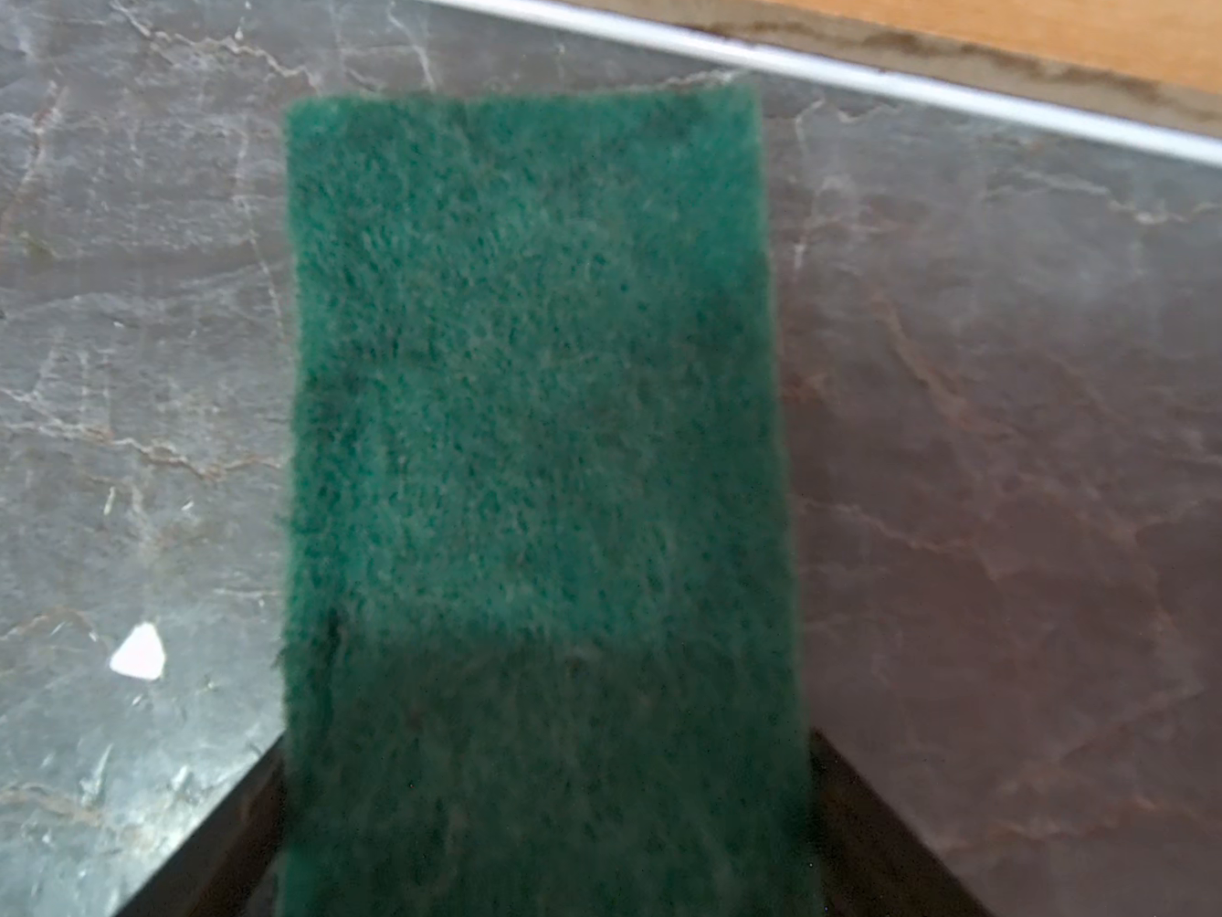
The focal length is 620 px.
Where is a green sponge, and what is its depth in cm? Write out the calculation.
Position in the image: (461, 504)
Edges: (293, 531), (787, 531)
Size in the image = 787 - 293 = 494 px
Physical size ~ 7.9 cm
Depth = focal length * physical size / size in the image = 620 * 7.9 / 494 = 9.9 cm
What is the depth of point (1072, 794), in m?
0.095
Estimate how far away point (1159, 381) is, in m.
0.103
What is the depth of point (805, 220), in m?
0.108
